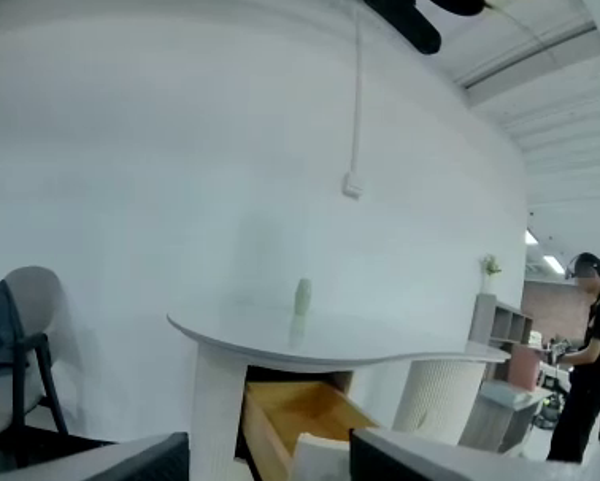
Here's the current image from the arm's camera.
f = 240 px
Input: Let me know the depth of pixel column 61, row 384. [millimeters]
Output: It's 521 millimeters away.
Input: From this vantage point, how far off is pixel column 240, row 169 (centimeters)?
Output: Pixel column 240, row 169 sits about 92.0 centimeters away.
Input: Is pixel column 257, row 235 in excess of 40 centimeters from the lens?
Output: Yep
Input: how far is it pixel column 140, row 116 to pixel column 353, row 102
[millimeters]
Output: About 948 millimeters, straight-line.
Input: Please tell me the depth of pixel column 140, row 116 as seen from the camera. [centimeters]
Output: About 80.2 centimeters.
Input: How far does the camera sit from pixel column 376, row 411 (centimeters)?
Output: Depth: 102.1 centimeters.
